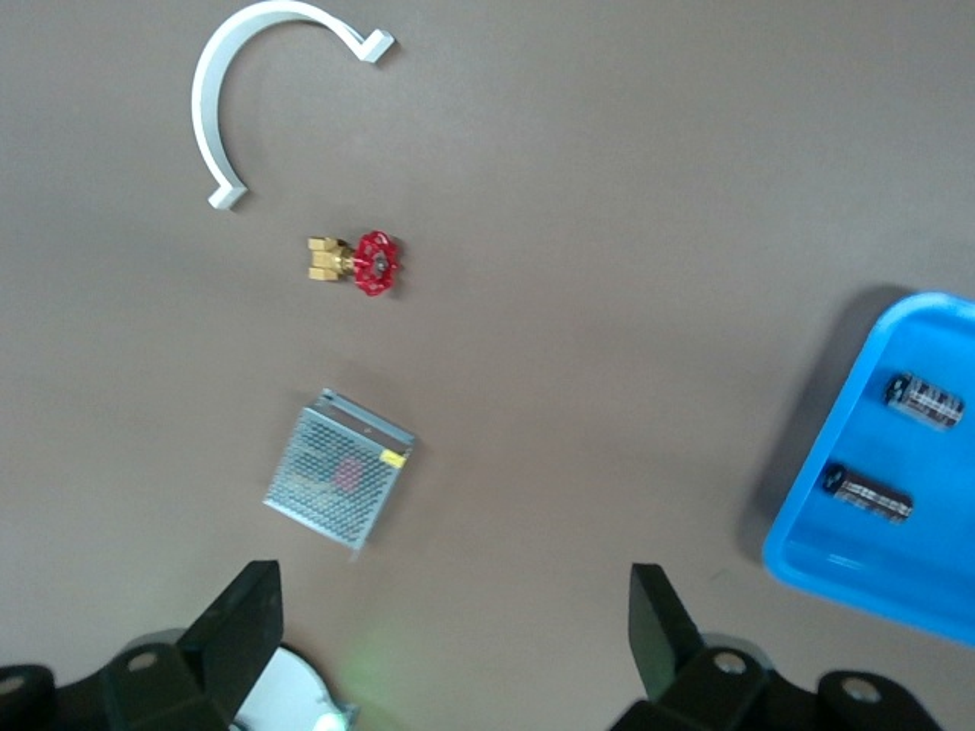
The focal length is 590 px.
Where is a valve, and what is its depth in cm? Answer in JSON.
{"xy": [370, 265], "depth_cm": 46.3}
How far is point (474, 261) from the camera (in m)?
0.496
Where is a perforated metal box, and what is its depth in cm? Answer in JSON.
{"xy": [343, 460], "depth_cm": 52.0}
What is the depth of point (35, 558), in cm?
65.0
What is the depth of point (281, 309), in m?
0.531
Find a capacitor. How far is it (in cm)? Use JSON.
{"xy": [847, 486], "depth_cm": 47.2}
